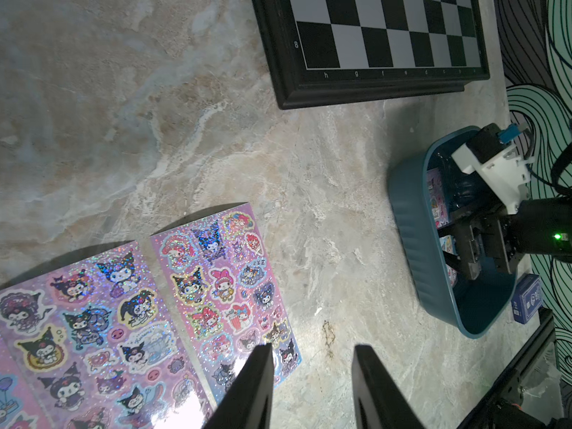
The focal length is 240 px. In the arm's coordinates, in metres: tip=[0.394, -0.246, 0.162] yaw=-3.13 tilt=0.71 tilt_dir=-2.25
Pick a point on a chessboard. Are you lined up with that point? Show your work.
Chessboard: pixel (375, 44)
Going straight down, the gripper lands at: (238, 285)
Offset right in the picture ≈ 0.138 m
Offset up in the picture ≈ 0.240 m
Picture right, in the arm's axes = (cos(yaw), sin(yaw)) = (cos(-3.13), sin(-3.13)) = (-1.000, -0.012)
Picture up, in the arm's axes = (-sin(yaw), cos(yaw)) = (0.012, -1.000)
Move = offset right * picture right + offset up * picture up = 0.138 * (-1.000, -0.012) + 0.240 * (0.012, -1.000) = (-0.135, -0.242) m
Goal = tip + move = (0.394, -0.246) + (-0.135, -0.242) = (0.259, -0.488) m
Length of the move = sqrt((-0.135)^2 + (-0.242)^2) = 0.277 m
Lined up (within 0.02 m)? 0.277 >= 0.02, so no
